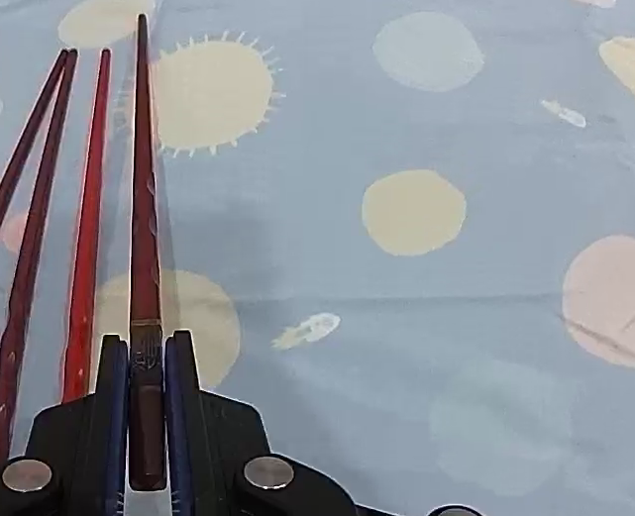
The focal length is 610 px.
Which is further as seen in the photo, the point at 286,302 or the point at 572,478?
the point at 286,302

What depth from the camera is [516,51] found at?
245mm

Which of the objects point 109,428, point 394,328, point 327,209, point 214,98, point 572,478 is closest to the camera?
point 109,428

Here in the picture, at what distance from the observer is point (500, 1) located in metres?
0.27

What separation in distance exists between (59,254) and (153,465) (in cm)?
11.9

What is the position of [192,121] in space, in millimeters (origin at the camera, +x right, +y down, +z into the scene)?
(-48, -54, 234)

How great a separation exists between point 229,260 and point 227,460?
0.12 metres

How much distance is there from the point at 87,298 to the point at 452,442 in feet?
0.40

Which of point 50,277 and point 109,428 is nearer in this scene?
point 109,428

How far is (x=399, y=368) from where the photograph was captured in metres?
0.18

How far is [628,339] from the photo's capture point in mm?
175

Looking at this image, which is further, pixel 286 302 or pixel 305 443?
pixel 286 302

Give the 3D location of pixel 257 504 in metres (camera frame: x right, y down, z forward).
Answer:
(-0.006, 0.031, 0.073)

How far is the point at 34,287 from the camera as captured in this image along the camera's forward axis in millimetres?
195

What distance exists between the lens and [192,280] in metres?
0.20

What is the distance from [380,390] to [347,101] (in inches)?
4.54

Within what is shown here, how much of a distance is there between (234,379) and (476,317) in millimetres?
75

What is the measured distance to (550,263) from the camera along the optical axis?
7.52 inches

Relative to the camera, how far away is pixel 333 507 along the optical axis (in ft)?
0.24

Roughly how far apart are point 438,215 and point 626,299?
0.233ft

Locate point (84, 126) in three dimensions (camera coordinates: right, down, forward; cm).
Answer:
(-9.6, -5.5, 23.8)

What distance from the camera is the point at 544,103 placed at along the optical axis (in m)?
0.23

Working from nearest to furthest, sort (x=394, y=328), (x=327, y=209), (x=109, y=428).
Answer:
(x=109, y=428), (x=394, y=328), (x=327, y=209)
